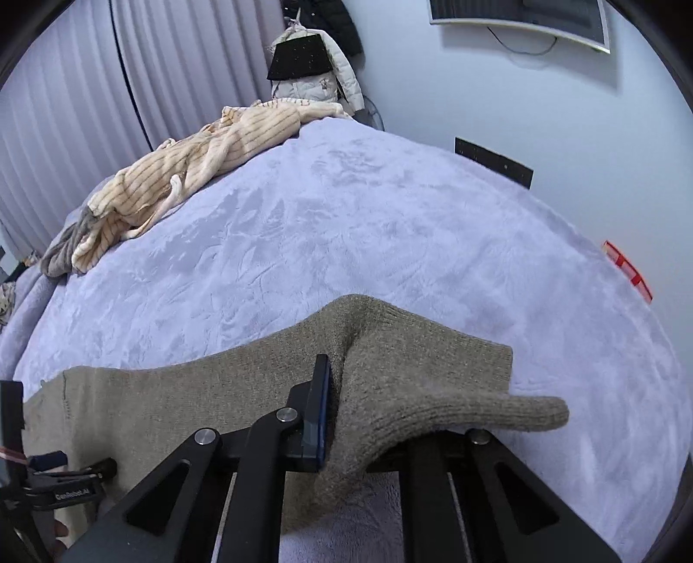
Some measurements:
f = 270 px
Query: how far apart the jacket at pixel [346, 78] and the point at [148, 139]
A) 1180 millimetres
B) 5028 millimetres
C) 1913 millimetres
D) 3101 millimetres
Result: A
Query: What's the distance to the jacket at pixel [346, 78] from the camera position?
A) 1085 millimetres
B) 195 millimetres
C) 346 millimetres
D) 613 millimetres
Result: A
Query: Could you estimate how far the cream striped garment at pixel [208, 173] is from the camera?
A) 421 millimetres
B) 662 millimetres
Result: A
Query: In this picture, how far from the camera is the point at [255, 464]?
A) 55 millimetres
B) 17 millimetres
C) 9 millimetres
D) 31 millimetres
Result: A
Query: i need the depth for the point at [166, 165]
A) 382 millimetres
B) 557 millimetres
Result: A
Query: Report the depth value at the point at [462, 462].
A) 61 millimetres
B) 221 millimetres
C) 420 millimetres
D) 116 millimetres
Result: A
